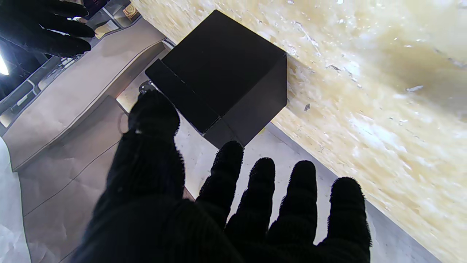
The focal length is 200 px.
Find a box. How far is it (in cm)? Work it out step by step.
Location: (226, 77)
Edges: (184, 117), (267, 41)
Size in pixels = √((267 - 184)² + (117 - 41)²) = 113 px
Actual size ≈ 15.0 cm
Depth = focal length × actual size / size in pixels = 200 × 15.0 / 113 = 26.5 cm
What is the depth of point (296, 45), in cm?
23.0
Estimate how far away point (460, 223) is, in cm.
24.3
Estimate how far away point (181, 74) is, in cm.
28.2
